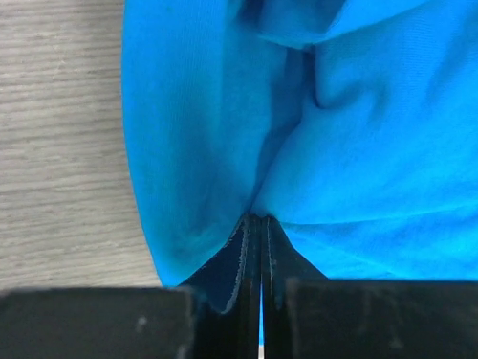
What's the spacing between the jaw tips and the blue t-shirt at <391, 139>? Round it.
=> About 6 centimetres straight-line.
